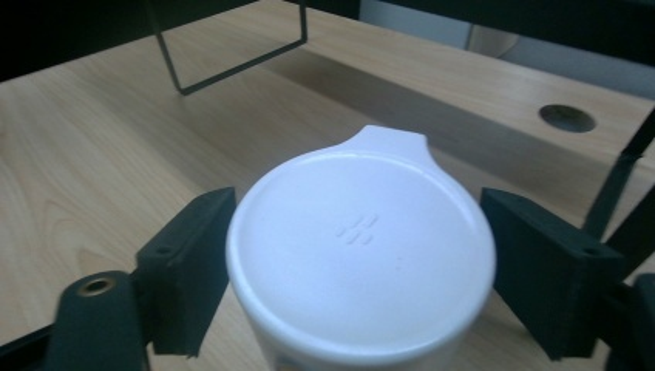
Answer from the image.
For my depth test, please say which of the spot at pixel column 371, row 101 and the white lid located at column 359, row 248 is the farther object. The spot at pixel column 371, row 101 sits farther back.
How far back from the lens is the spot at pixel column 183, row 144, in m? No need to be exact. That's 0.39 m.
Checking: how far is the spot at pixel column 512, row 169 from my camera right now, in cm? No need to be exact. It's roughly 35 cm from the lens.
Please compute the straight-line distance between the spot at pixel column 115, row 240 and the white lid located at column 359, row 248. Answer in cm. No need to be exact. Just about 30 cm.
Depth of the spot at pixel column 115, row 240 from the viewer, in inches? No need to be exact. It's roughly 12 in from the lens.
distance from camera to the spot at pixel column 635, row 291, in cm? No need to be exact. I'd estimate 6 cm.
